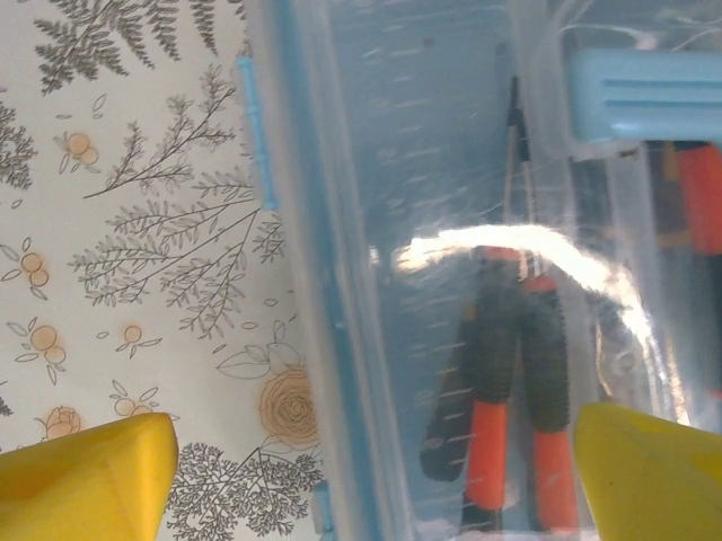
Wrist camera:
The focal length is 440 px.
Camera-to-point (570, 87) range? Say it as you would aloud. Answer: nine centimetres
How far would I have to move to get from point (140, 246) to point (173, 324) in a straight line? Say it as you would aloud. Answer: four centimetres
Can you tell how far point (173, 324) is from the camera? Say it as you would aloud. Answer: twenty-one centimetres
